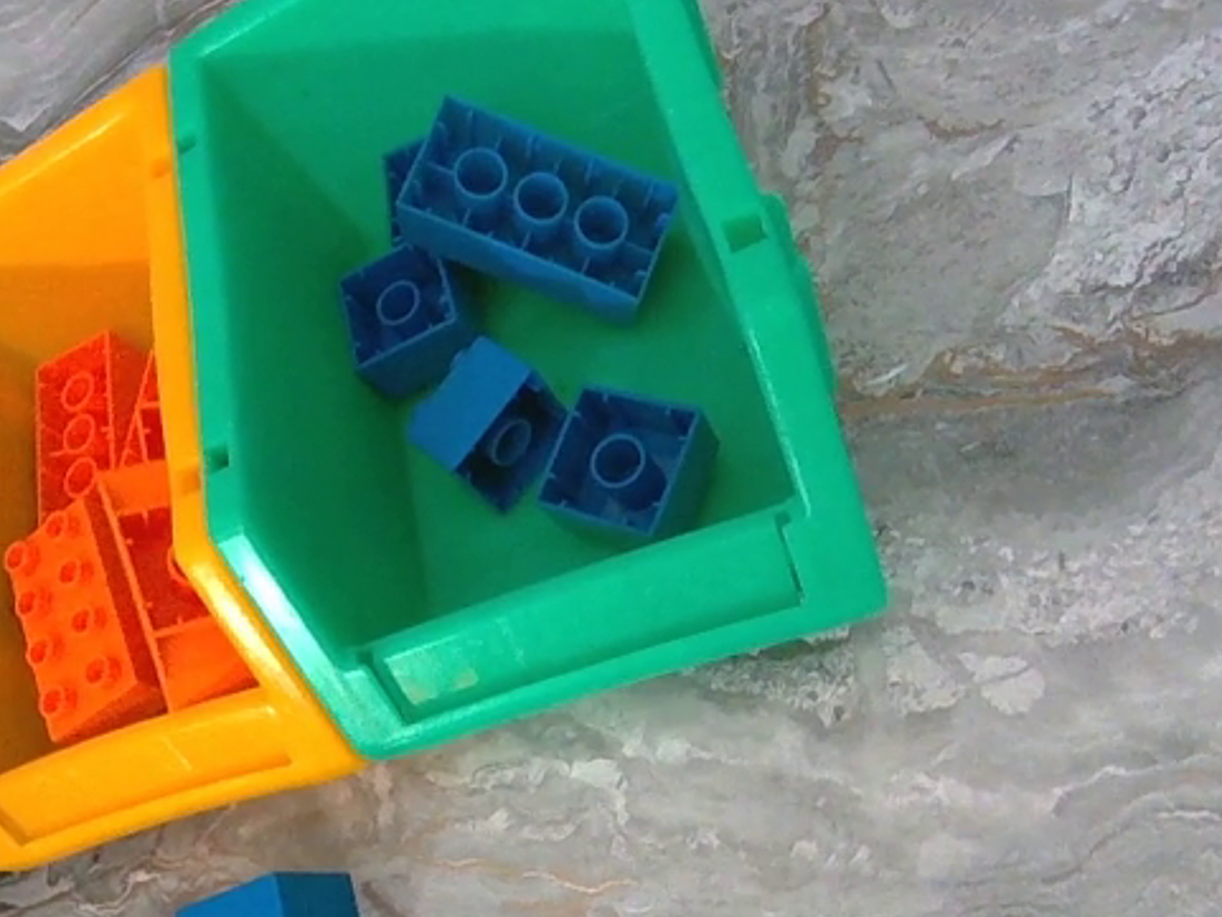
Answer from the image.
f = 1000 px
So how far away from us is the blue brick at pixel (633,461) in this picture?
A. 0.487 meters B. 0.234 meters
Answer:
B
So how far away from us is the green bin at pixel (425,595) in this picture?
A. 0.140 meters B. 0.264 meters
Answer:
B
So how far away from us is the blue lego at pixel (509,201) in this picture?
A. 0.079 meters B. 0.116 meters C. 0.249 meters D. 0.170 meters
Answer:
C
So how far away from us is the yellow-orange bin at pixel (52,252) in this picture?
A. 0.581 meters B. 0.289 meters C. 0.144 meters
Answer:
B
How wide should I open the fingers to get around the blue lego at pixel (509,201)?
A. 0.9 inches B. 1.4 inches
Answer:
B
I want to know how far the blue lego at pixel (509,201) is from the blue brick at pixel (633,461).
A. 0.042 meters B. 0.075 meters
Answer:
B
